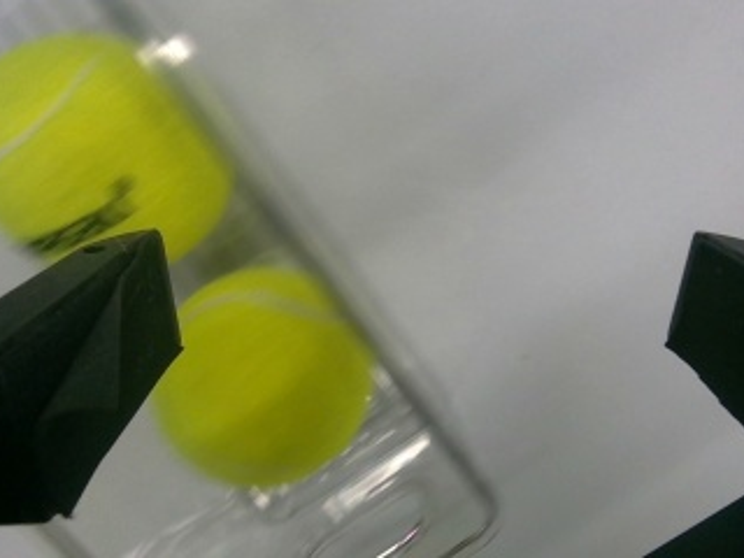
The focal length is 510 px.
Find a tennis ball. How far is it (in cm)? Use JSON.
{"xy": [263, 389], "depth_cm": 14.7}
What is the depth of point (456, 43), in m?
0.180
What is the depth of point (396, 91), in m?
0.182
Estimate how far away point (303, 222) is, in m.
0.188
